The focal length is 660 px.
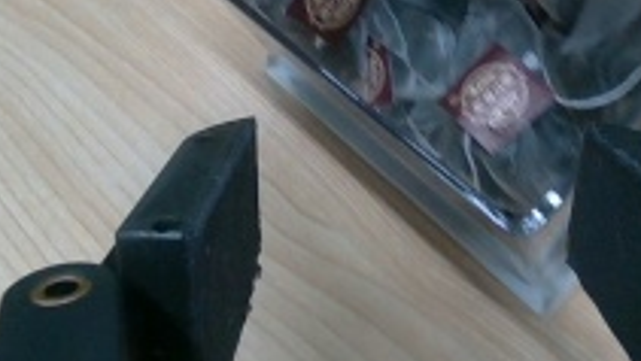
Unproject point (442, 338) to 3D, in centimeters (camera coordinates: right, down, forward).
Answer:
(3.5, 4.5, 19.1)

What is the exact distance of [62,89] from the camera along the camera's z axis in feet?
0.819

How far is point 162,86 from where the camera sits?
0.824ft

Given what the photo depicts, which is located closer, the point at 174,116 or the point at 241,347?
the point at 241,347

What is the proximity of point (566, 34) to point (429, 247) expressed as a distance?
8.9 cm

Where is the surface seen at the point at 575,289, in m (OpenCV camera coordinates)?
(0.078, 0.033, 0.200)

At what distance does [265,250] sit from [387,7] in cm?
8.7

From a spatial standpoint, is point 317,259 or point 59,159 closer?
point 317,259

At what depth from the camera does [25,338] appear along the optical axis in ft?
0.206

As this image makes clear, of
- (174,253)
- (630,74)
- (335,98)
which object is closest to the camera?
(174,253)

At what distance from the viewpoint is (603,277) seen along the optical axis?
0.094 m

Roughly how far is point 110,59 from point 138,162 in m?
0.055

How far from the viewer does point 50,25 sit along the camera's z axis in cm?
27.2

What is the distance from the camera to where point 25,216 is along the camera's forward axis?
0.215 meters

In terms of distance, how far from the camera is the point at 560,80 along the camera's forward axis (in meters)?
0.140

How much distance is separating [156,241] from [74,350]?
0.015m

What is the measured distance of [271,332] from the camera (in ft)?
0.630

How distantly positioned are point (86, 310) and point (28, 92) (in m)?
0.207

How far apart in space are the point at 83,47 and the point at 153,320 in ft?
0.708

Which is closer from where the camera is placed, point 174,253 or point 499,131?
point 174,253

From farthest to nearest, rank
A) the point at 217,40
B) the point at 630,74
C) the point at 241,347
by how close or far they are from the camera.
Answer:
the point at 217,40, the point at 241,347, the point at 630,74

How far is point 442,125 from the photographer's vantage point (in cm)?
14.6

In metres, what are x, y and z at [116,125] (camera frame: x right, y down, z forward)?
(-0.072, -0.020, 0.239)
